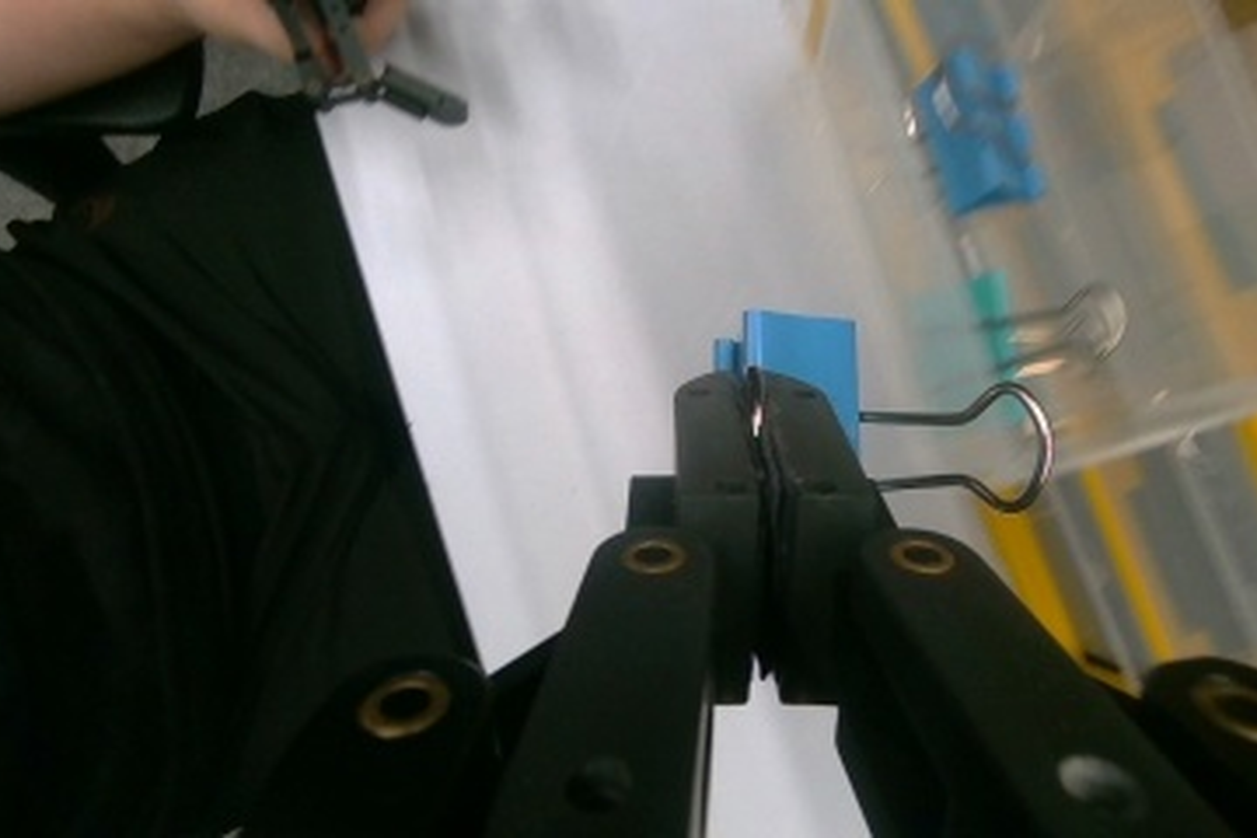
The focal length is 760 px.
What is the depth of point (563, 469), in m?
0.429
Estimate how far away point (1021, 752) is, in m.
0.051
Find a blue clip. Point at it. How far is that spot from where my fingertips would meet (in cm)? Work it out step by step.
Where the fingertips would meet: pixel (743, 463), depth ≈ 11.2 cm
Blue clip: pixel (975, 130), depth ≈ 21.8 cm
Ahead = object depth - fingertip depth = 21.8 - 11.2 = 10.6 cm
Right of the fingertips ≈ 7.5 cm
Down from the fingertips ≈ -8.9 cm
Total distance = √(ahead² + right² + down²) = √(10.6² + 7.5² + (-8.9)²) = 15.7 cm
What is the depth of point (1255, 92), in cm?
23.4
